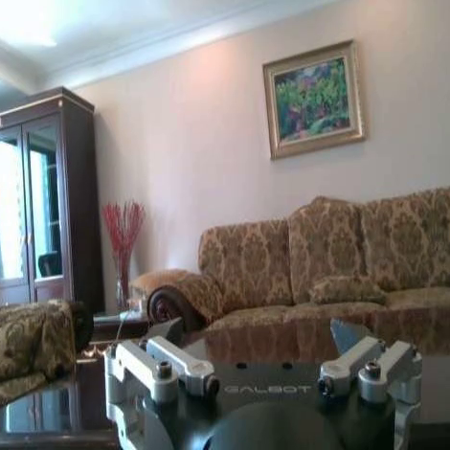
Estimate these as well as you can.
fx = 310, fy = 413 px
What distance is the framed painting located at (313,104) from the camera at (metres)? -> 2.69 m
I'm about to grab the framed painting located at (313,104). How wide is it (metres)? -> 0.78 m
